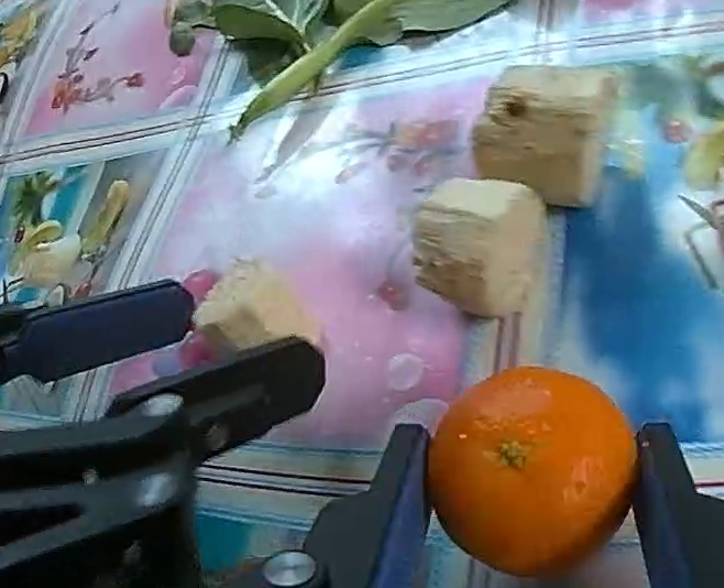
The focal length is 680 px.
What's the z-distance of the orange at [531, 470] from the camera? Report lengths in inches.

Roughly 4 in.

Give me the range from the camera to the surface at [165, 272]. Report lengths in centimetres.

Its depth is about 23 cm.

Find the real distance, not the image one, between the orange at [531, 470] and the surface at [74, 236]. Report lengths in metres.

It comes to 0.24 m.

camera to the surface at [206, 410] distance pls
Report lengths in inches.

5 in from the camera.

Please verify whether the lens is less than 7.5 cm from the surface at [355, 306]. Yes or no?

No.

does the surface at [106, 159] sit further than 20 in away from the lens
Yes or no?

No.

